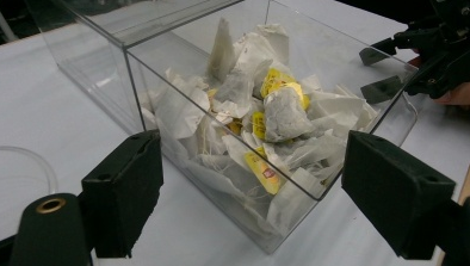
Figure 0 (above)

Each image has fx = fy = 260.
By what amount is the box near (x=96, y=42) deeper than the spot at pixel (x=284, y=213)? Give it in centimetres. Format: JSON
{"answer_cm": 2.5}
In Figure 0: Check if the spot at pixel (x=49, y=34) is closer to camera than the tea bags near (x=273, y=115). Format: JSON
{"answer": false}
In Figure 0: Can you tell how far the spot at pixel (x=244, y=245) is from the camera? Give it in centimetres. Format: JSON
{"answer_cm": 19.1}
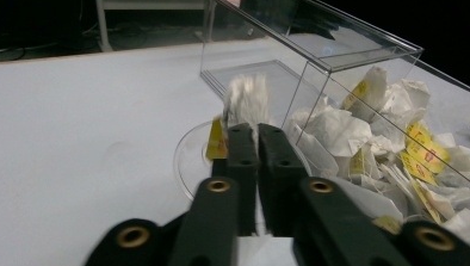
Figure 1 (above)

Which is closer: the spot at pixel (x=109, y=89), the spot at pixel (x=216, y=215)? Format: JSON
{"answer": "spot at pixel (x=216, y=215)"}
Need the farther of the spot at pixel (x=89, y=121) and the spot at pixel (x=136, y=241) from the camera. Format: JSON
{"answer": "spot at pixel (x=89, y=121)"}
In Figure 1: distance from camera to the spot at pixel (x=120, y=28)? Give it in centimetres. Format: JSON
{"answer_cm": 174.2}
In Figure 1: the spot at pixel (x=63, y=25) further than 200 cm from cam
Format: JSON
{"answer": false}
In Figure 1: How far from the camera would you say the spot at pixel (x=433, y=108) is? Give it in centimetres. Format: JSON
{"answer_cm": 42.2}
